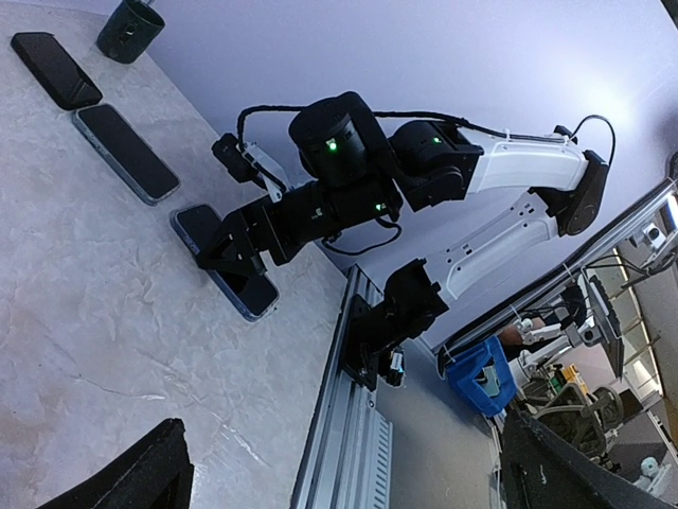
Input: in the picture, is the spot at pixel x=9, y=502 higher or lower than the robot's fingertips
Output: lower
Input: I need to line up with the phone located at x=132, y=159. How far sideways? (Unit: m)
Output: left 0.233 meters
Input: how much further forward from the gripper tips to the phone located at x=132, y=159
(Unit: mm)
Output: 318 millimeters
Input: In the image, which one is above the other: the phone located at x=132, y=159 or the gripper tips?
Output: the phone located at x=132, y=159
